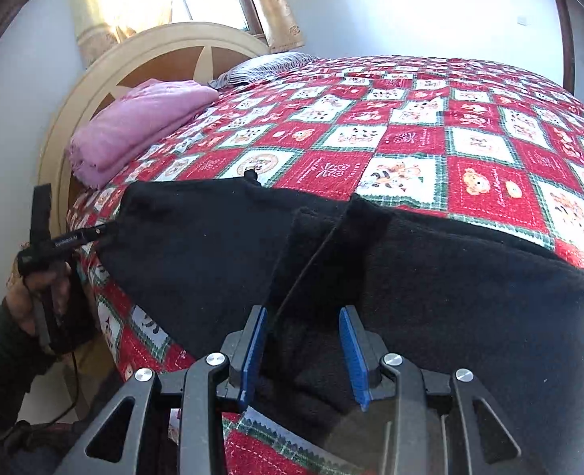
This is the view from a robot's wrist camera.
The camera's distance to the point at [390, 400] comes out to 0.06 m.
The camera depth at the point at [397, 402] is 0.06 m.
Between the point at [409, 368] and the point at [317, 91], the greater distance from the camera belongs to the point at [317, 91].
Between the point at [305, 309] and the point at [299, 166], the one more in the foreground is the point at [305, 309].
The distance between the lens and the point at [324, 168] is 0.26 m.
